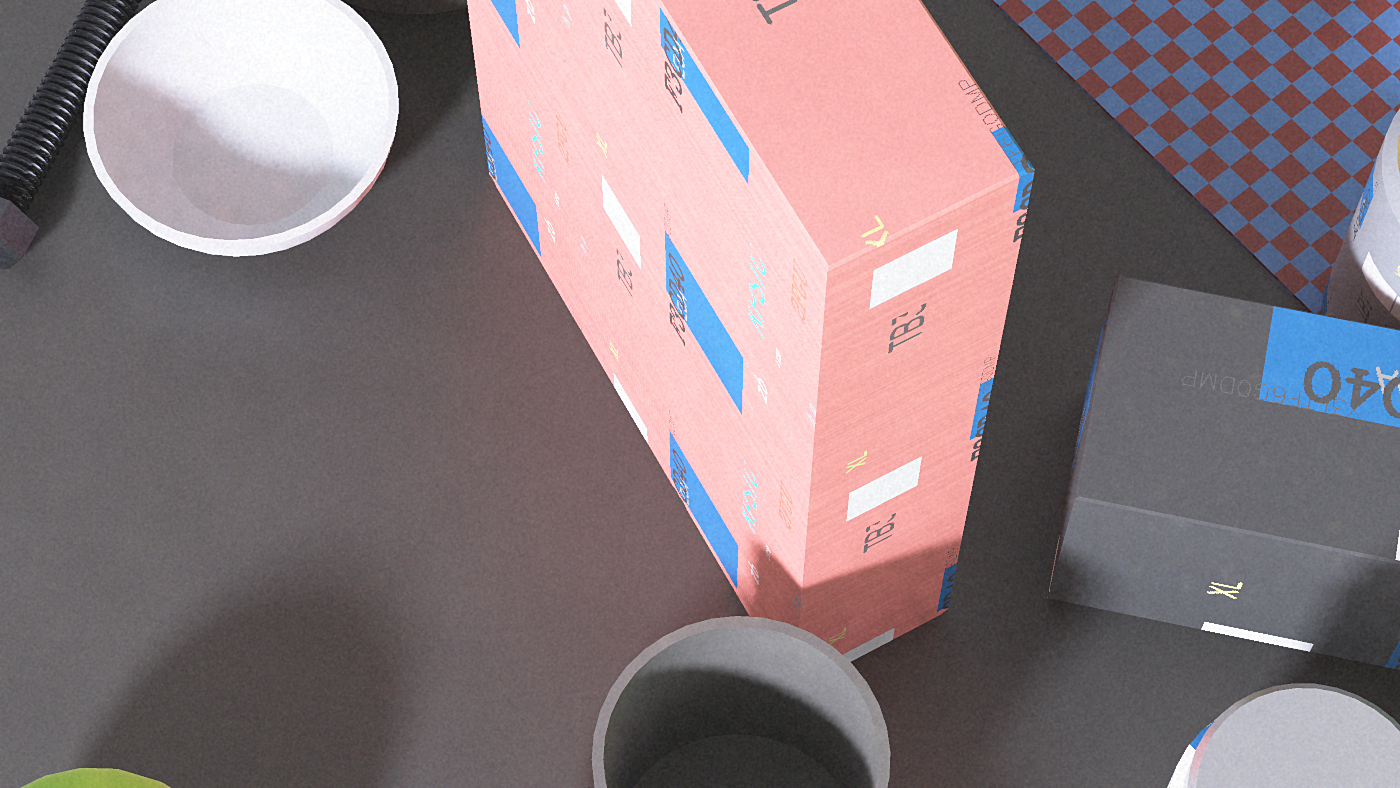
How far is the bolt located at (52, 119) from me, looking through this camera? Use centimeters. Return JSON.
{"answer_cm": 99.1}
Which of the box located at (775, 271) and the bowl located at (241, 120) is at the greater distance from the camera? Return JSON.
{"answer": "bowl"}
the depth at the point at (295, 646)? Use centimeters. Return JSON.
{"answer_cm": 93.7}
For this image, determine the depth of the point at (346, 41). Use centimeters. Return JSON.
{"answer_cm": 99.7}
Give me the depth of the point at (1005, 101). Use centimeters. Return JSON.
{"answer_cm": 101.4}
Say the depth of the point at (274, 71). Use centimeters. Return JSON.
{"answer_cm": 101.1}
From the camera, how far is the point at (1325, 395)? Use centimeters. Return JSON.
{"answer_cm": 88.4}
